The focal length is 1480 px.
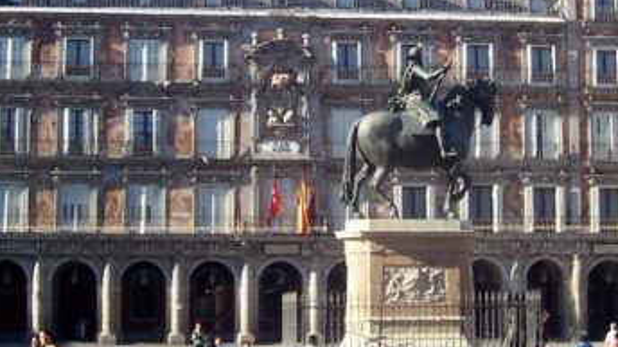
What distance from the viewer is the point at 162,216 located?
6549cm

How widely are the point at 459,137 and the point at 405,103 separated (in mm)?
1367

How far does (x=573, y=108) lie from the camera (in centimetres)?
6714

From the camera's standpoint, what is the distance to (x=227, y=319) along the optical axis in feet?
223

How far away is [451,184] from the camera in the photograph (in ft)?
100

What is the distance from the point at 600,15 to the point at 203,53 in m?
18.3

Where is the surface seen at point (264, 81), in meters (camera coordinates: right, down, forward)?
(-1.97, -4.10, 66.04)

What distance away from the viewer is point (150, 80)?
6586 centimetres

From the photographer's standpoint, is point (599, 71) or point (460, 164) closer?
point (460, 164)

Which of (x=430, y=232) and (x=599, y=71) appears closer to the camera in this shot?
(x=430, y=232)

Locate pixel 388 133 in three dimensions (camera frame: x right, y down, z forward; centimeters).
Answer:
(163, -81, 3015)

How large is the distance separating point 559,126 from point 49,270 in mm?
23696

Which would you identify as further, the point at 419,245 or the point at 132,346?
the point at 132,346

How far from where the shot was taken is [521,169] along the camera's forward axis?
219ft

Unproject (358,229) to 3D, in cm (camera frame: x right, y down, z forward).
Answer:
(100, 112, 2995)

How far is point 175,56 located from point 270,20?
4.57 metres

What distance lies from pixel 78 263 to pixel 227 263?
6674mm

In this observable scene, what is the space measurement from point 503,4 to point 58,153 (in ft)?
71.4

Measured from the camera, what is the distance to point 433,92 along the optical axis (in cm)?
3106

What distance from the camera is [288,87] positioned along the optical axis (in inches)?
2600

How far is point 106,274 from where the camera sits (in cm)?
6490
